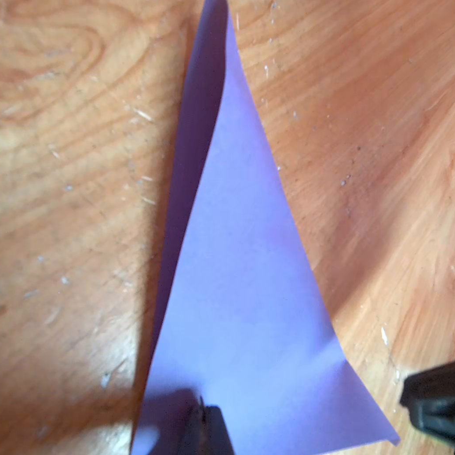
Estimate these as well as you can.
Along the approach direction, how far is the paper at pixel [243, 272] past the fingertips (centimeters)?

3.0cm

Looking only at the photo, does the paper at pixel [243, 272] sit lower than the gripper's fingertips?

no

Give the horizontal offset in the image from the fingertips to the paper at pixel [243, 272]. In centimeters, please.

1.5cm right

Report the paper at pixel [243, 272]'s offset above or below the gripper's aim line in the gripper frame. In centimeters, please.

3.5cm up

